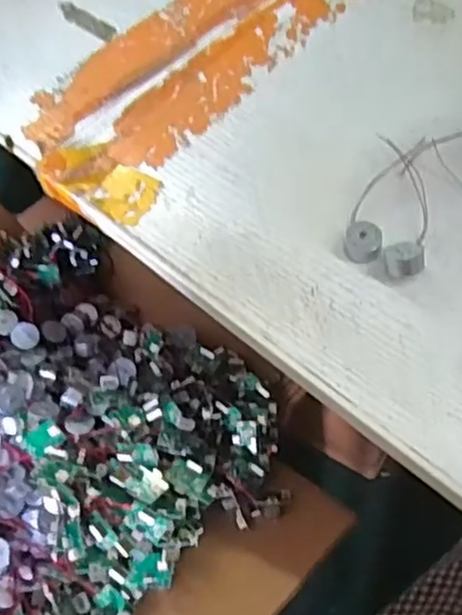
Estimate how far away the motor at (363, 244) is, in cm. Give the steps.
Endpoints: (363, 220), (363, 264)
True size ≈ 2.8 cm
Size in the image = 264 − 220 = 44 px
Focal length ≈ 640 px
Depth = focal length × true size / size in the image = 640 × 2.8 / 44 = 40.7 cm
